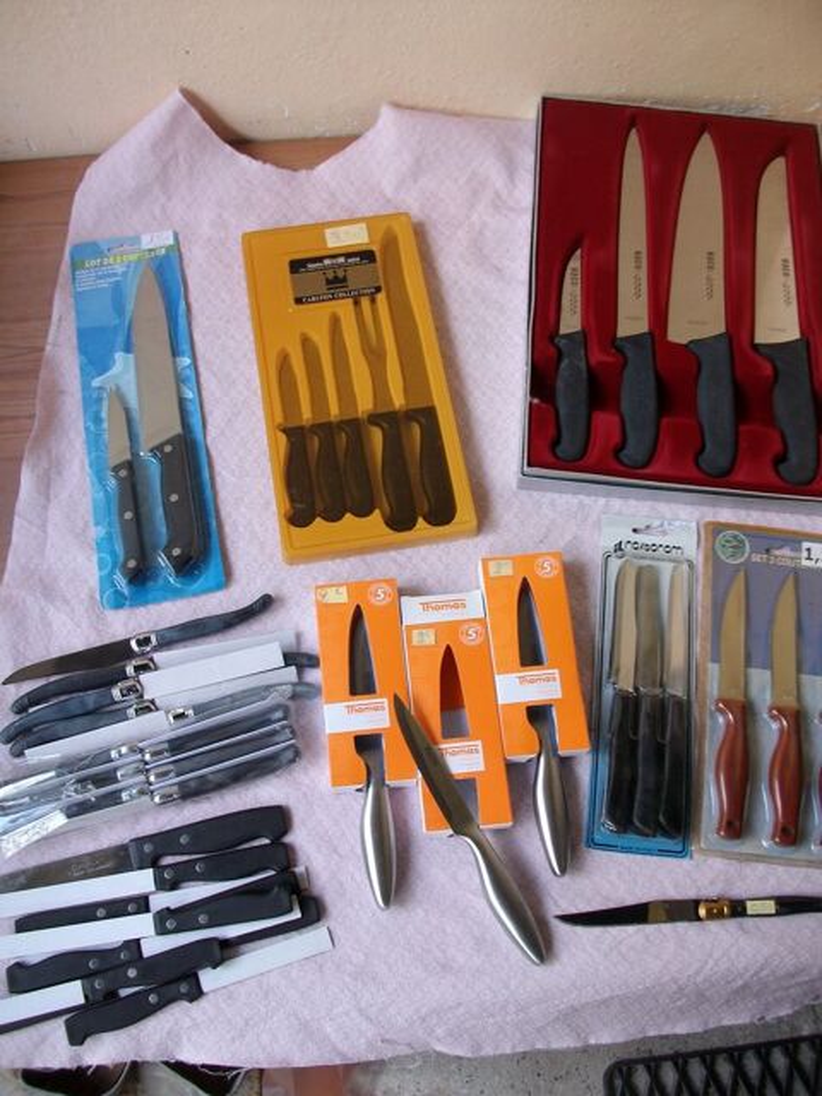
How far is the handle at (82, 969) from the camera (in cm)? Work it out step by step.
Opposite edges: (6, 979), (142, 954)
Physical size across the line of sight ≈ 9.7 cm
Apparent size = √((142 - 6)² + (979 - 954)²) = 138 px
Focal length ≈ 1010 px
Depth = focal length × physical size / apparent size = 1010 × 9.7 / 138 = 71.0 cm
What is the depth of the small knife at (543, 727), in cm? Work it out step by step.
Opposite edges: (521, 585), (562, 876)
Physical size across the line of sight ≈ 22.9 cm
Apparent size = √((562 - 521)² + (876 - 585)²) = 294 px
Depth = focal length × physical size / apparent size = 1010 × 22.9 / 294 = 78.7 cm
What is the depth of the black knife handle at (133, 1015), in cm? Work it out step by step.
Opposite edges: (65, 1033), (200, 982)
Physical size across the line of sight ≈ 10.1 cm
Apparent size = √((200 - 65)² + (1033 - 982)²) = 144 px
Depth = focal length × physical size / apparent size = 1010 × 10.1 / 144 = 70.8 cm
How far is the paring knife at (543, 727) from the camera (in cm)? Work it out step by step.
Opposite edges: (521, 585), (562, 876)
Physical size across the line of sight ≈ 22.9 cm
Apparent size = √((562 - 521)² + (876 - 585)²) = 294 px
Depth = focal length × physical size / apparent size = 1010 × 22.9 / 294 = 78.7 cm
